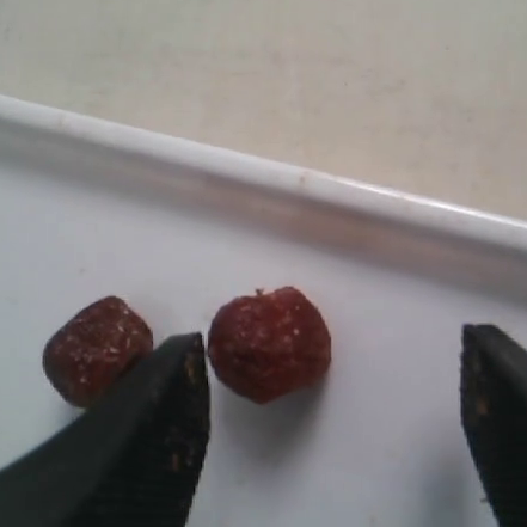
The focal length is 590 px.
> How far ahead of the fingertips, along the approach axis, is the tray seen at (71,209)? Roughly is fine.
5 centimeters
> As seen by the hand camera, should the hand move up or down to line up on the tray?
up
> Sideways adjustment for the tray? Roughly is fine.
7 centimeters left
